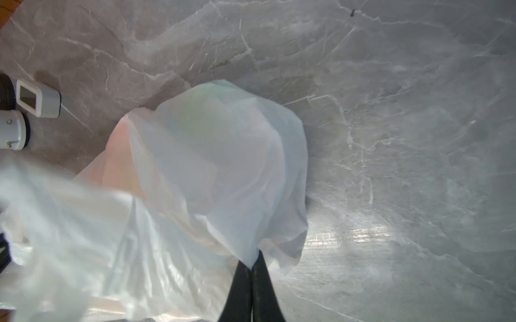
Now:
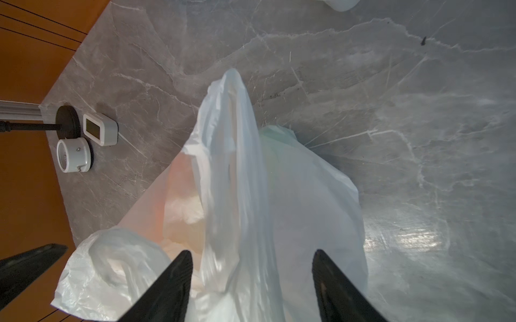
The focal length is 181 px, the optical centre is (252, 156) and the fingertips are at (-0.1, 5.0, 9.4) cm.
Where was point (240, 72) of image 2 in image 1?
[192, 39]
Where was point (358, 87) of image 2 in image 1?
[299, 55]
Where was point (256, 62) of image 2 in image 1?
[208, 29]
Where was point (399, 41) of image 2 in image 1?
[333, 12]
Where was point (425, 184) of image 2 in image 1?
[353, 145]
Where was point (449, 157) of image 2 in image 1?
[372, 118]
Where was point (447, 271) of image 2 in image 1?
[371, 226]
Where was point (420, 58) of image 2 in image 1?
[349, 28]
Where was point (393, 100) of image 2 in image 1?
[328, 66]
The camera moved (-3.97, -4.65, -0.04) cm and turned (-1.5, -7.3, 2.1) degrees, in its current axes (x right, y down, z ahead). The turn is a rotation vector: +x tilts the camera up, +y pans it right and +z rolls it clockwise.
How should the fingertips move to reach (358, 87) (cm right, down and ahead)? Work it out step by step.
Match in image 1: (299, 55)
Lens distortion: small
With the camera's turn undone = (299, 55) rotated by (1.5, 7.3, -2.1) degrees = (321, 42)
Disparity in y = 42 - 87 = -45 px
Pixels from centre = 42 - 156 = -114 px
Depth = (focal length * move down - pixels from centre * move ahead) / disparity = (181 * (-4.65) - (-114) * (-0.04)) / (-45) = (-841.65 - 4.56) / (-45) = -846.21 / (-45) = 18.8 cm
Right of the camera ~ 11.1 cm
Down from the camera ~ -6.7 cm
Offset = (right, down, depth) - fingertips = (11.1, -6.7, 18.8) - (-0.1, 5.0, 9.4) = (11.2, -11.7, 9.4) cm
If I closed now, would that point be between the fingertips? no
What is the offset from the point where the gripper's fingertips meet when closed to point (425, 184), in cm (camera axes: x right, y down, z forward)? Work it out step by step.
Match in image 1: (353, 145)
Lens distortion: small
With the camera's turn undone = (353, 145) rotated by (1.5, 7.3, -2.1) degrees = (385, 135)
Disparity in y = 135 - 184 = -49 px
Pixels from centre = 135 - 156 = -21 px
Depth = (focal length * move down - pixels from centre * move ahead) / disparity = (181 * (-4.65) - (-21) * (-0.04)) / (-49) = (-841.65 - 0.84) / (-49) = -842.49 / (-49) = 17.2 cm
Right of the camera ~ 16.5 cm
Down from the camera ~ 2.5 cm
Offset = (right, down, depth) - fingertips = (16.5, 2.5, 17.2) - (-0.1, 5.0, 9.4) = (16.6, -2.5, 7.8) cm
If I closed now, would that point be between the fingertips? no
